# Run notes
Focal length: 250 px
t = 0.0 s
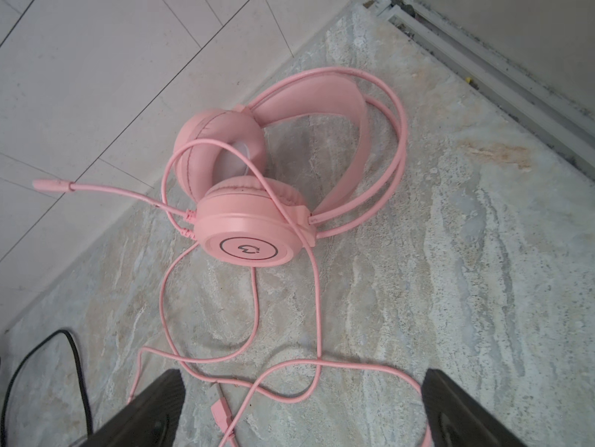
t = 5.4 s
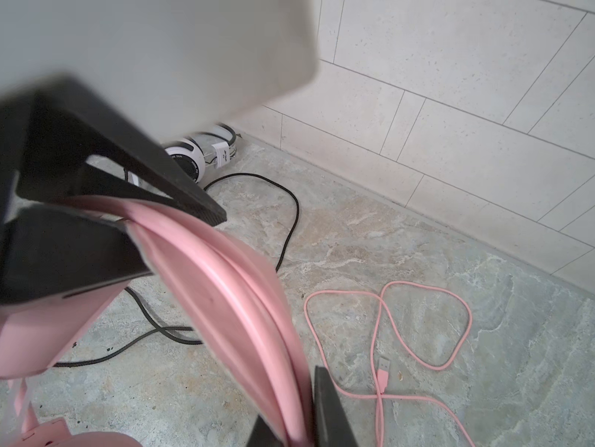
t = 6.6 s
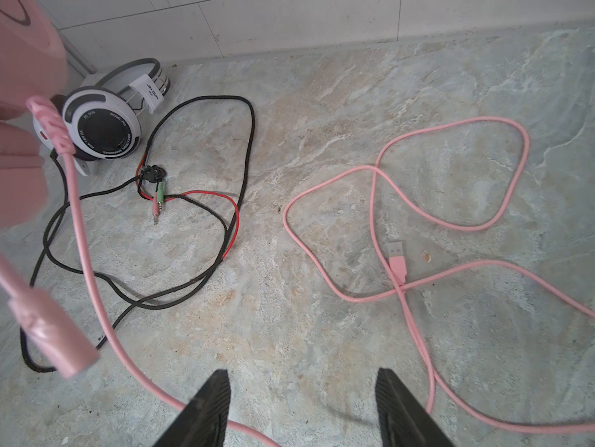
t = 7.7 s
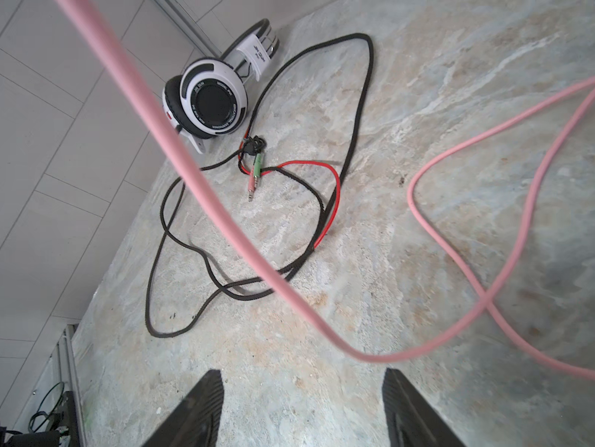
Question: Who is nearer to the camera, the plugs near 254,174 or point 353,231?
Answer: point 353,231

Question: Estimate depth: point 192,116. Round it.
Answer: 40 cm

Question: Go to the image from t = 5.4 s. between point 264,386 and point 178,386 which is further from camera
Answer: point 178,386

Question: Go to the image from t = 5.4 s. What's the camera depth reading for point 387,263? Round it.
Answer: 46 cm

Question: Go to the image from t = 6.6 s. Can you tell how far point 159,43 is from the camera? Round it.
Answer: 55 cm

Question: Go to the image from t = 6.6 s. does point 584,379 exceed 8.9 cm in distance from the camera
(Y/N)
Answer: Y

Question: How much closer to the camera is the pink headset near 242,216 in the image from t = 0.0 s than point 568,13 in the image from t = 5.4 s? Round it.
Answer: 12 cm

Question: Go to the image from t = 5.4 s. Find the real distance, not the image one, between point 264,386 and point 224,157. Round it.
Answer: 52 cm

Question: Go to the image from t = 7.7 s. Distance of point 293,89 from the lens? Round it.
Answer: 38 cm

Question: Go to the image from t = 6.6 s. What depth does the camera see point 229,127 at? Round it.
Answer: 41 cm

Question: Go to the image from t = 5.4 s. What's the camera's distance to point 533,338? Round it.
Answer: 40 cm

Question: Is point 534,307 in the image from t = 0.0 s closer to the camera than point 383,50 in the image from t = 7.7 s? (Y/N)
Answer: Y

